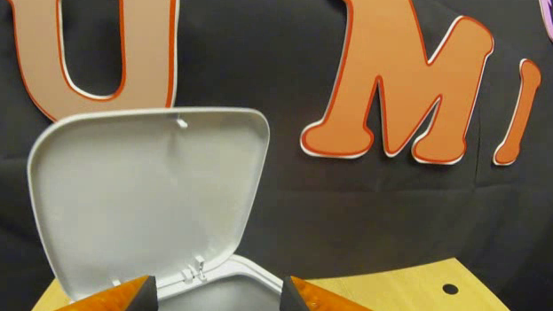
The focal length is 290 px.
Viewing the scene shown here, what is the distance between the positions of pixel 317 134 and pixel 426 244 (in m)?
0.49

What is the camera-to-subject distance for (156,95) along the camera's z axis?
1.102 ft

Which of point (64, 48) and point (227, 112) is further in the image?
point (64, 48)

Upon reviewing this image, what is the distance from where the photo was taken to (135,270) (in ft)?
0.70

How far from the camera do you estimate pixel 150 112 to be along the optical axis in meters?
0.16

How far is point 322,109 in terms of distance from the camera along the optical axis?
404mm

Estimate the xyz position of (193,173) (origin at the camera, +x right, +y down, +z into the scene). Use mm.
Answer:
(-66, 16, 220)

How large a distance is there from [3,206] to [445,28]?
89.8 cm

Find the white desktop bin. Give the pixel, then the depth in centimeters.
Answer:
(264,298), 31.1 centimeters

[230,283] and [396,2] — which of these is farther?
[396,2]

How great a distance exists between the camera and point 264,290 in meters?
0.30

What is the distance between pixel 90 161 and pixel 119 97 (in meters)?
0.23

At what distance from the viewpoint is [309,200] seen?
470 mm

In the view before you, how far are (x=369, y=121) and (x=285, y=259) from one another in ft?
1.09

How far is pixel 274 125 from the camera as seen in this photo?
1.311 ft

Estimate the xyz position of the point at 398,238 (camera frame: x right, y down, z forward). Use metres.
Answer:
(0.286, 0.211, 0.580)

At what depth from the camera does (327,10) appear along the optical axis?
351mm

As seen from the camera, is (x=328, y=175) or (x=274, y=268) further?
(x=274, y=268)

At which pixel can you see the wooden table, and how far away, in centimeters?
(406,298), 61.7 centimeters
